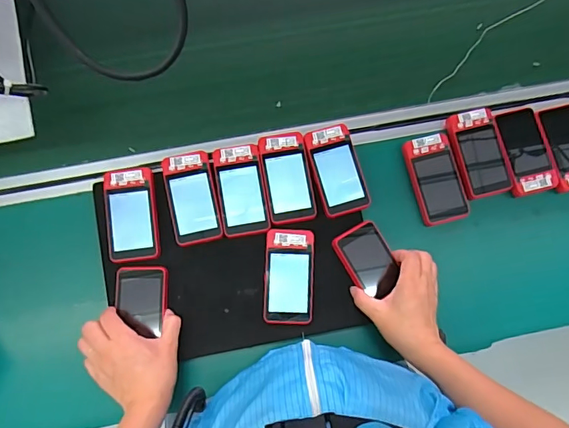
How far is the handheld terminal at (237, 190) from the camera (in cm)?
58.8
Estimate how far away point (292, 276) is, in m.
0.57
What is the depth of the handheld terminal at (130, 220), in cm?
57.9
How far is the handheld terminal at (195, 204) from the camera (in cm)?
58.5
